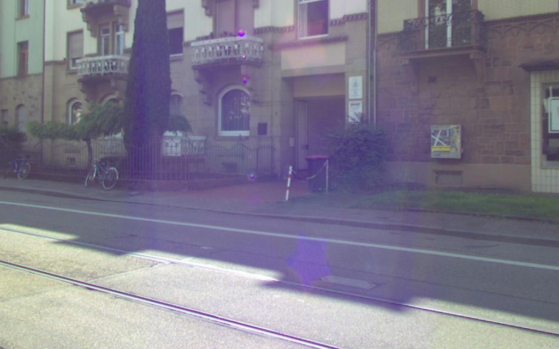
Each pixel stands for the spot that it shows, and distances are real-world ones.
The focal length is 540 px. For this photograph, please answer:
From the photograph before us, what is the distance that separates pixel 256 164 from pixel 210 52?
4.65 m

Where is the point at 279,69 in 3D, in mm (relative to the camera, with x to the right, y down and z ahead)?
(-33, -3914, 20693)

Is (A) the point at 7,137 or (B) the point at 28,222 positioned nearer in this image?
(B) the point at 28,222

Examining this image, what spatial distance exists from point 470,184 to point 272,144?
725 centimetres

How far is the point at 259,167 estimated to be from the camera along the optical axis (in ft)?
69.3

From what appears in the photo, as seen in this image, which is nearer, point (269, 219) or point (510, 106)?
point (269, 219)

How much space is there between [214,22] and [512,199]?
1384 centimetres

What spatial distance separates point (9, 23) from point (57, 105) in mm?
7255

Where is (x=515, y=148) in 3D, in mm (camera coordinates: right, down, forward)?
(6892, -782, 16534)

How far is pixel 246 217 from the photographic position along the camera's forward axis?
12.0 meters

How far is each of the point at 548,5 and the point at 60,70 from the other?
23.8 metres

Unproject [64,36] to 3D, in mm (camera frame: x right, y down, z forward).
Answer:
(-11853, -7350, 28814)

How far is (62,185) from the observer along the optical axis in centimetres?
1871

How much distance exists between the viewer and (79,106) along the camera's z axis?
2919 centimetres

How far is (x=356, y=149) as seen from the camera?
16896mm

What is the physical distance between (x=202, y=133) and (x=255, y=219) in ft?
38.1

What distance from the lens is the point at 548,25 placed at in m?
15.8

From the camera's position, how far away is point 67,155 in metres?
28.3

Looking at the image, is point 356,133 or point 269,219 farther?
point 356,133

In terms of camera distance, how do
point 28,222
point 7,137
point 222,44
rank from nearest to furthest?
point 28,222 < point 222,44 < point 7,137

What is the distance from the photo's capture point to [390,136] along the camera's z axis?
1855 cm

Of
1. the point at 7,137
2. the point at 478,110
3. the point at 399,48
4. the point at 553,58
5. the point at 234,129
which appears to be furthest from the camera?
the point at 7,137

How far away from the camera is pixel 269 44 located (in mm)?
20762
